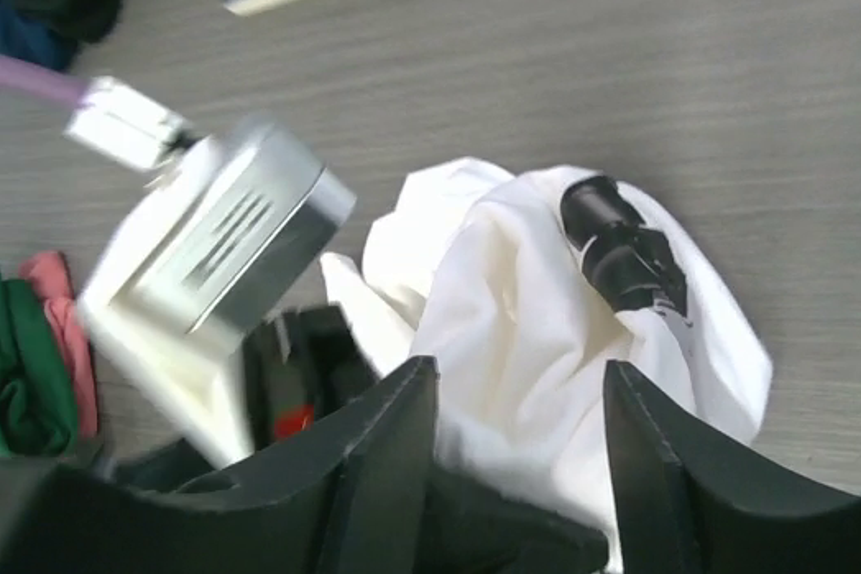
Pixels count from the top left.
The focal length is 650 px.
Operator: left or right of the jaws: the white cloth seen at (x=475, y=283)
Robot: left
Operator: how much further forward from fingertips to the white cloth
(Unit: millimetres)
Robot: 82
